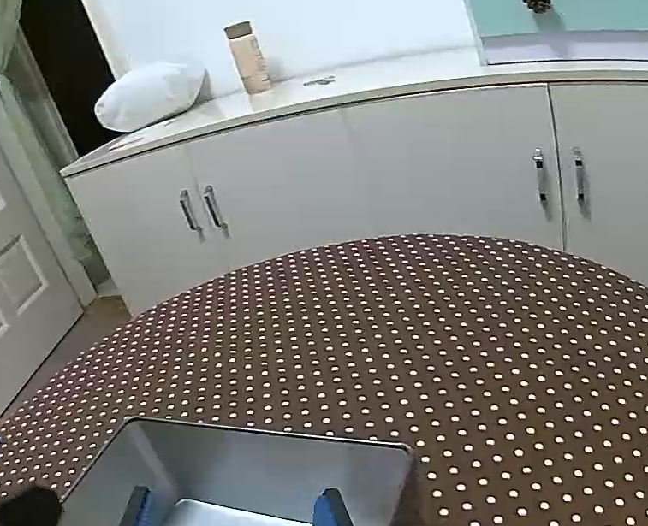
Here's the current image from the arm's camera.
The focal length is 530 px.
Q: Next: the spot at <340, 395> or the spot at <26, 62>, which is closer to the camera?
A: the spot at <340, 395>
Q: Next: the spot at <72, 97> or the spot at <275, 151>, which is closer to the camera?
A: the spot at <275, 151>
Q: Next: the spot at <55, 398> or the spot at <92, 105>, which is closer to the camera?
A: the spot at <55, 398>
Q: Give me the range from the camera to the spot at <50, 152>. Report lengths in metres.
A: ~2.2 meters
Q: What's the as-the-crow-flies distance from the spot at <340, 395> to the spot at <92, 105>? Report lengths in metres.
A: ~2.2 meters
